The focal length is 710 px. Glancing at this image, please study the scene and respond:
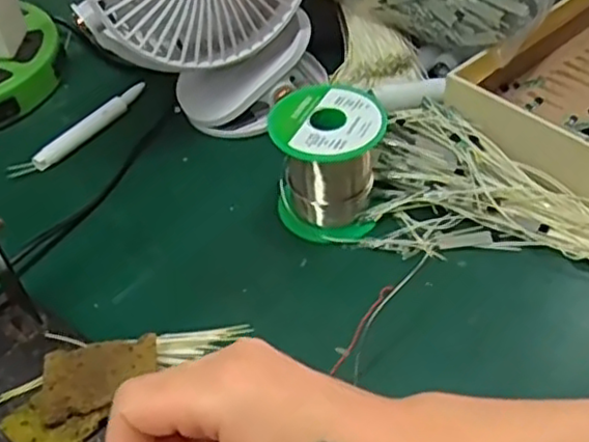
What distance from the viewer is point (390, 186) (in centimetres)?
46.0

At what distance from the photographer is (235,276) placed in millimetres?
429

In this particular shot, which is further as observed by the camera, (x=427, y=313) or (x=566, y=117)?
(x=566, y=117)

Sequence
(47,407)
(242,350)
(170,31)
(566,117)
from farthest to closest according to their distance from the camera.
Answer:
(566,117) > (170,31) > (47,407) > (242,350)

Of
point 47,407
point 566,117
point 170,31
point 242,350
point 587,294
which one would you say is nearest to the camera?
point 242,350

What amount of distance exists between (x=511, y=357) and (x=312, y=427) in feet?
0.601

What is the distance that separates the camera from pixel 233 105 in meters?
0.529

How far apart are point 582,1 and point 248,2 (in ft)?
0.895

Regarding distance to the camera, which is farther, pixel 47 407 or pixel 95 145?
pixel 95 145

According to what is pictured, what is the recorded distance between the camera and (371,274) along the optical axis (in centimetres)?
42.4

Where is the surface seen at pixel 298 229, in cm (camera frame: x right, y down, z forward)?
(0.2, 0.6, 45.2)

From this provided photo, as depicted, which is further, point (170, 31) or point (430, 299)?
point (170, 31)

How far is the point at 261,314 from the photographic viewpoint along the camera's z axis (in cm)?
40.7

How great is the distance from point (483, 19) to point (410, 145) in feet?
0.360

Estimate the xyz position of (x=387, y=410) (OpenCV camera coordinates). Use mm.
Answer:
(35, 72, 269)

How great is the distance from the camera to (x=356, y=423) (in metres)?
0.257

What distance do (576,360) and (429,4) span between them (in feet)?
0.894

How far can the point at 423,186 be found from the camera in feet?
1.478

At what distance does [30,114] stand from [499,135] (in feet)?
1.159

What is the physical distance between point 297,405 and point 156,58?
0.938 ft

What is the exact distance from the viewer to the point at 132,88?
0.561 m

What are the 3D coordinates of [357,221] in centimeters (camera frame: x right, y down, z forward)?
(4.0, 0.0, 44.9)

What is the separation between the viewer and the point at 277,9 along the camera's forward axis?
496 mm
